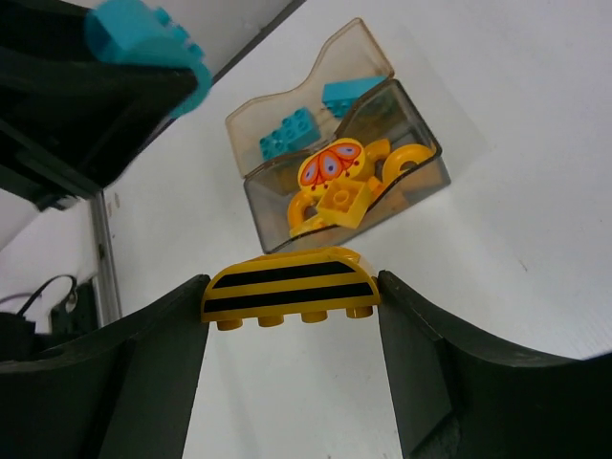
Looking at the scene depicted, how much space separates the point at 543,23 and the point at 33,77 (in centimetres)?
36.4

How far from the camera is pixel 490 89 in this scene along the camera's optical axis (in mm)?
320

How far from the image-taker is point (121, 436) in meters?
0.08

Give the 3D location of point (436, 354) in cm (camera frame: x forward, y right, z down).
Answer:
(7.8, 2.6, 2.5)

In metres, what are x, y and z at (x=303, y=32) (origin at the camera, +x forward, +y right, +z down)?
(0.452, -0.005, -0.241)

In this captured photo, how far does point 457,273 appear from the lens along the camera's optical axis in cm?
29.6

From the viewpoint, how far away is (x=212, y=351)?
39.8cm

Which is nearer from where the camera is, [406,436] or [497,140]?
[406,436]

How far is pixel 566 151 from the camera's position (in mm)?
279

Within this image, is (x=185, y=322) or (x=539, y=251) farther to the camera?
(x=539, y=251)

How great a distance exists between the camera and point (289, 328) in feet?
1.18

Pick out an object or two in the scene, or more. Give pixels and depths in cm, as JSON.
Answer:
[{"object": "joined containers", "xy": [277, 100], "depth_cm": 38.0}]

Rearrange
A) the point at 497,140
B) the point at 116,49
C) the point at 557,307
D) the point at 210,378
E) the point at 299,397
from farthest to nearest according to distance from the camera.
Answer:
the point at 210,378
the point at 299,397
the point at 497,140
the point at 557,307
the point at 116,49

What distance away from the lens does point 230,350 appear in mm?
387

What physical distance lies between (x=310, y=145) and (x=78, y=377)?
14.06 inches

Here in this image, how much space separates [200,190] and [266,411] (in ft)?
0.88

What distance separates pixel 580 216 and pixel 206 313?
0.27 metres

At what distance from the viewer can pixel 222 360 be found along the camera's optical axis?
0.39 meters
